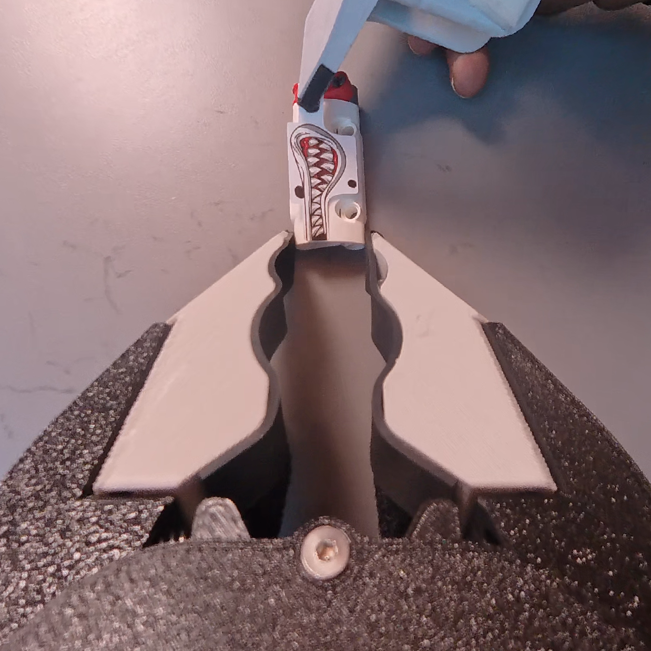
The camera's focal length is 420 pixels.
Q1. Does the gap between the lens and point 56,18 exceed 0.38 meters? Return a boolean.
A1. false

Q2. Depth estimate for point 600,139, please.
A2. 0.167 meters

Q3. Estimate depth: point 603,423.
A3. 0.153 meters

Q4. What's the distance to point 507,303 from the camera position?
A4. 0.156 meters

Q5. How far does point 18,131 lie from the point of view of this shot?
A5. 0.150 meters

